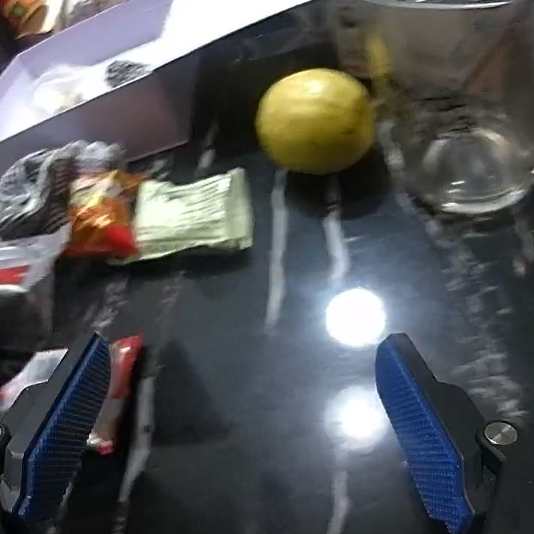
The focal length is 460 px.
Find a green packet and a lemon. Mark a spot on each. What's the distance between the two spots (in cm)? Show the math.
Green packet: at (208, 215), depth ≈ 24.0 cm
Lemon: at (317, 116), depth ≈ 21.1 cm
Offset across the image ≈ 7.0 cm
Depth offset = 24.0 - 21.1 = 2.9 cm
Distance = sqrt(offset across the image^2 + depth offset^2) = sqrt(7.0^2 + 2.9^2) = 7.6 cm
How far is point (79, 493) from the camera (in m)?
0.17
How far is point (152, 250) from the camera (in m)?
0.24
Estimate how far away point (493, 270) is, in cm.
17.5
